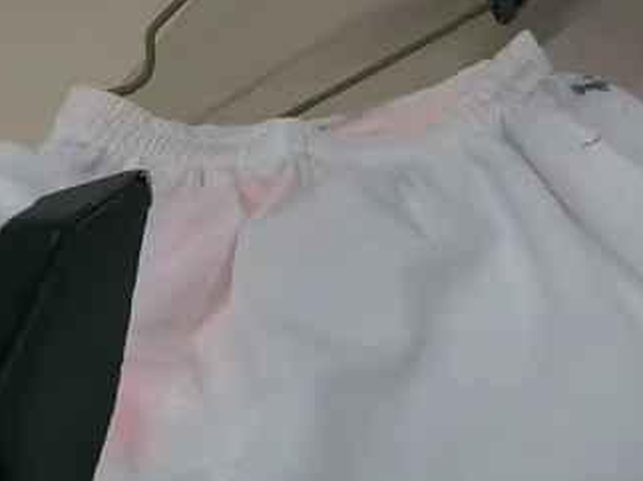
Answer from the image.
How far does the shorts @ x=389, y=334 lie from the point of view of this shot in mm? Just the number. 300
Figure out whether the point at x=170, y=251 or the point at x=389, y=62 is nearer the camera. point at x=170, y=251
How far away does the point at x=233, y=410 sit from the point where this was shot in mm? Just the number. 289
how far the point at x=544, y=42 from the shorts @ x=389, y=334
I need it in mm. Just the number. 221
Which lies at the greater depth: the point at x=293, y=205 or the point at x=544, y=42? point at x=544, y=42
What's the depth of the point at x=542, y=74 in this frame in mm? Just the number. 403
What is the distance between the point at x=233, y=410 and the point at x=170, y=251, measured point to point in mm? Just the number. 99
